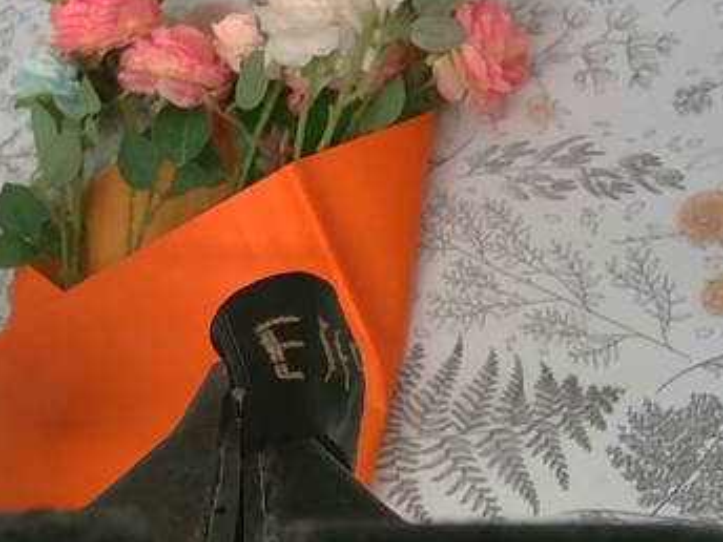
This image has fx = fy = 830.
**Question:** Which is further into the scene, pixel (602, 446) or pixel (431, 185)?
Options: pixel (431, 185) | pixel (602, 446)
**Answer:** pixel (431, 185)

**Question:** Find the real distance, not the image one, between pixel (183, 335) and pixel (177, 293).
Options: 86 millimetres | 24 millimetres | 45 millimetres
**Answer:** 24 millimetres

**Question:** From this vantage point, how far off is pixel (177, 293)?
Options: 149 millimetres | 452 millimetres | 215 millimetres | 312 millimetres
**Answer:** 452 millimetres

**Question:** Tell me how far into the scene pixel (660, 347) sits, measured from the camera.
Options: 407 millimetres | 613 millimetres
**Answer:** 407 millimetres

